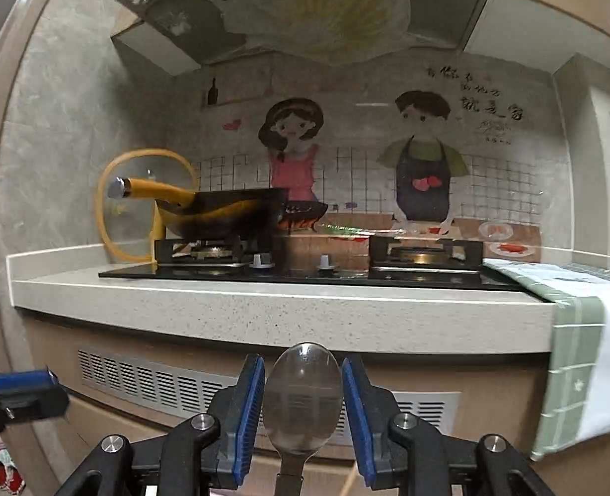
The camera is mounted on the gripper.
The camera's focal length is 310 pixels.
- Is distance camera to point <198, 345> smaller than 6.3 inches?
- No
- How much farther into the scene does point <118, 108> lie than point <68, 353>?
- Around 12.1 inches
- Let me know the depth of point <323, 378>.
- Around 4.5 inches
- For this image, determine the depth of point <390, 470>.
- Around 2.3 inches
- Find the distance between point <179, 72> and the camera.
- Around 36.5 inches
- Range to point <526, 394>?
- Around 10.3 inches
